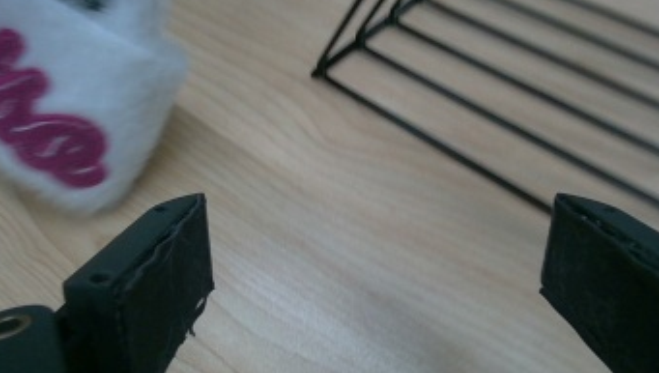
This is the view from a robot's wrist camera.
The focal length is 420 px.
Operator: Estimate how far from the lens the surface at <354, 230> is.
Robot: It's roughly 0.169m from the lens.
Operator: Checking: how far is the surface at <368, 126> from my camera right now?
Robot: It's 0.200m away.
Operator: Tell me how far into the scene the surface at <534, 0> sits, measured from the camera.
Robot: It's about 0.262m away.
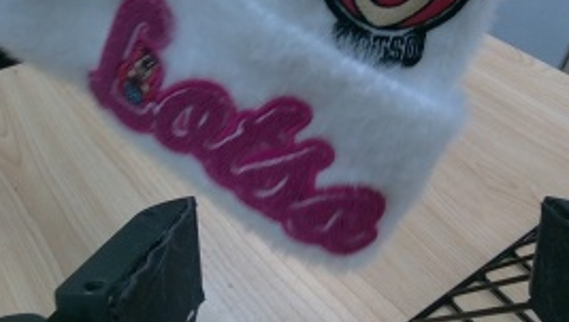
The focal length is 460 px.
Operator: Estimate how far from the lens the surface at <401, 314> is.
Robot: It's roughly 0.268m from the lens.
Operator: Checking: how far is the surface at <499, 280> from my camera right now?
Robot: It's 0.283m away.
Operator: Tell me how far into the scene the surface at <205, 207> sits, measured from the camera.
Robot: It's about 0.335m away.
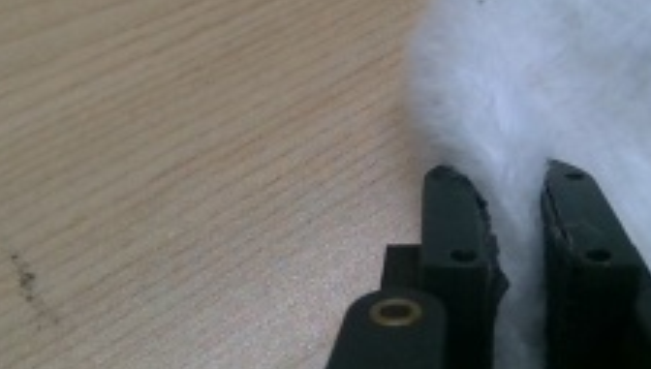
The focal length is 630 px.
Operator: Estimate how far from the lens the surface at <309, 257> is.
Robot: It's roughly 0.121m from the lens.
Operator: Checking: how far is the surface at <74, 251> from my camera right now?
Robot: It's 0.127m away.
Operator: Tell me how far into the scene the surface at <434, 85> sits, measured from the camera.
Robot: It's about 0.111m away.
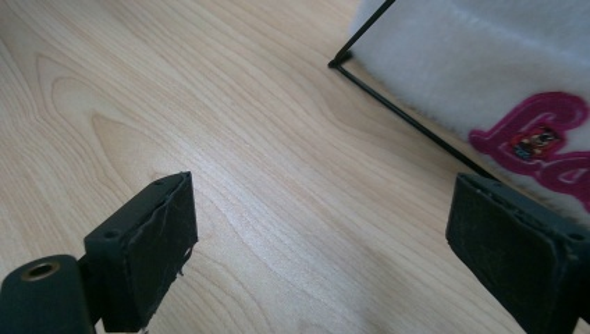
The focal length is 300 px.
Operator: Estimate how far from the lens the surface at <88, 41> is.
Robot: It's roughly 0.202m from the lens.
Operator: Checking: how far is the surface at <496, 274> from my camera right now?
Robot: It's 0.073m away.
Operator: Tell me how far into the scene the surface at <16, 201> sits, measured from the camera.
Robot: It's about 0.139m away.
